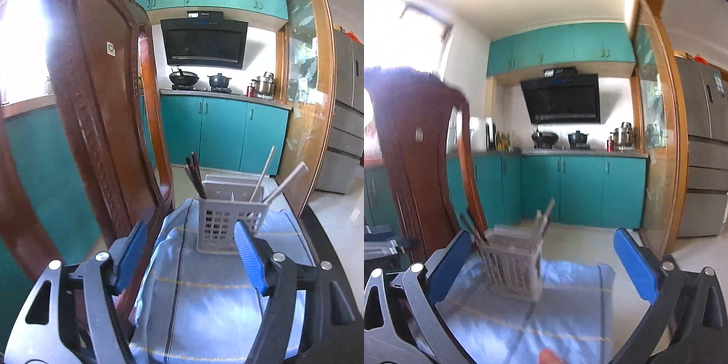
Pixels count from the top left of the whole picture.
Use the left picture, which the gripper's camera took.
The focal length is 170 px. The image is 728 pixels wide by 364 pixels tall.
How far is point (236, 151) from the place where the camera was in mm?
1662

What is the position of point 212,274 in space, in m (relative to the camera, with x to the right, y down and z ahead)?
(0.065, 0.200, 0.332)

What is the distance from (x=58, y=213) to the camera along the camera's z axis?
56.0 centimetres

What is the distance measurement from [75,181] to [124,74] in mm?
594

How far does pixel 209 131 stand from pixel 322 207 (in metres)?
1.363

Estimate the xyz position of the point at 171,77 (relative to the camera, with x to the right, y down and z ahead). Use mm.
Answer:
(-127, -1119, 1601)

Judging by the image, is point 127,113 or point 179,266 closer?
point 127,113

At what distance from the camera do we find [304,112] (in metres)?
1.104

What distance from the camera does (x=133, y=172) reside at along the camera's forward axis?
28.0cm

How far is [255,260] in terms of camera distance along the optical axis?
0.073 metres

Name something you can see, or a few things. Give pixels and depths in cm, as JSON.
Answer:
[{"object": "bench", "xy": [326, 247], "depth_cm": 82.2}, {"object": "light blue cloth", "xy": [197, 294], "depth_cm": 28.8}]

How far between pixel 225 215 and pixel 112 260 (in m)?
0.281

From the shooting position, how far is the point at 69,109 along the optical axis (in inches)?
5.63

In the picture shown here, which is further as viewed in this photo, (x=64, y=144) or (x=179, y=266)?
(x=64, y=144)

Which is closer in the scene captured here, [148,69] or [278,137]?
[148,69]

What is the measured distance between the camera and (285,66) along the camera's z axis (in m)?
1.359

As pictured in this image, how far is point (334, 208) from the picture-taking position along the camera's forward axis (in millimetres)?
1207

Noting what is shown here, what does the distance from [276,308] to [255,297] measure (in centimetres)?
31.7
